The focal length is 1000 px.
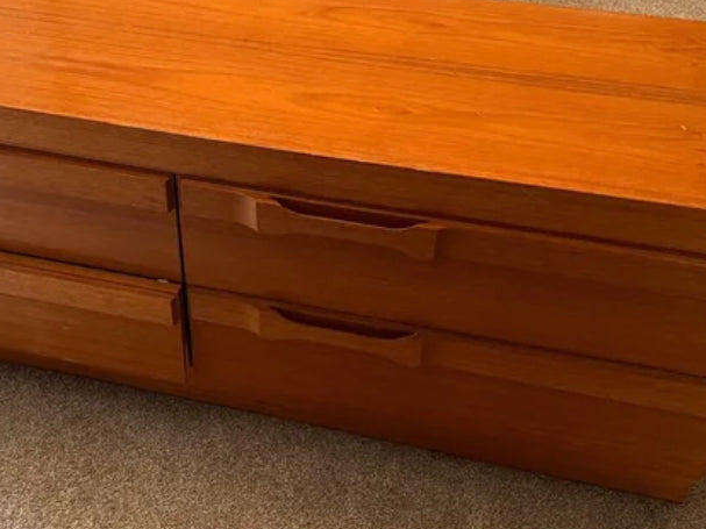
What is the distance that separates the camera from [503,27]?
122 cm

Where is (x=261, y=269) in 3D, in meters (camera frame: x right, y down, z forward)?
(-0.10, 0.01, 1.13)

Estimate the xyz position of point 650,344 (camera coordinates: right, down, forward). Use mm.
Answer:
(312, 84, 1085)

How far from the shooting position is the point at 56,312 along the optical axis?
4.06 ft

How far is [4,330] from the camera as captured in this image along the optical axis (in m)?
1.29

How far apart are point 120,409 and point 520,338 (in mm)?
556

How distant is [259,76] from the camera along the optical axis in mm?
1112

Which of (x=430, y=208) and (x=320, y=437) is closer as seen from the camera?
(x=430, y=208)

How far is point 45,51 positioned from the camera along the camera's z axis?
3.74 feet

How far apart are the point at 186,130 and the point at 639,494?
28.4 inches

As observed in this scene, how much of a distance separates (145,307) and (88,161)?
20 cm

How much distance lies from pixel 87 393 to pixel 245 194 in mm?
470

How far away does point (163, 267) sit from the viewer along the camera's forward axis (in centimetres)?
116

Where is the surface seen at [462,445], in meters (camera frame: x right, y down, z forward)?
(0.14, 0.23, 1.27)

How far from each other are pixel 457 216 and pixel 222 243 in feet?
0.88

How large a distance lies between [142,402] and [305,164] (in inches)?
19.9

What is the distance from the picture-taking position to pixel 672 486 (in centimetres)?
124

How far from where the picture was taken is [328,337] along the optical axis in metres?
1.16

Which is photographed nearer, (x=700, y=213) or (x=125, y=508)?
(x=700, y=213)

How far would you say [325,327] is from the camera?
3.82ft
